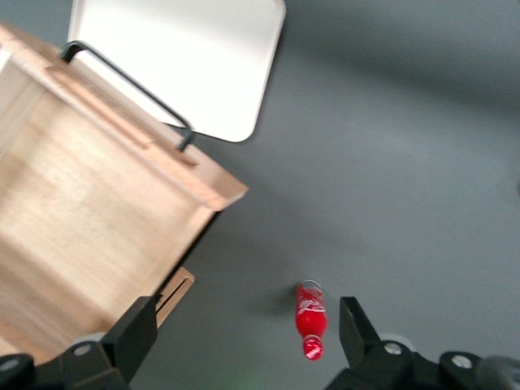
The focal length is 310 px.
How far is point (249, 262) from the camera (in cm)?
62.6
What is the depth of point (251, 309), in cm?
64.0
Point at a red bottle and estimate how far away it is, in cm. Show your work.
Position in the image: (309, 319)
Edges: (295, 320), (327, 320)
Size in pixels = 327 - 295 = 32 px
Physical size ~ 5.2 cm
Depth = focal length * physical size / size in pixels = 310 * 5.2 / 32 = 50.4 cm
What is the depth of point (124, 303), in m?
0.427
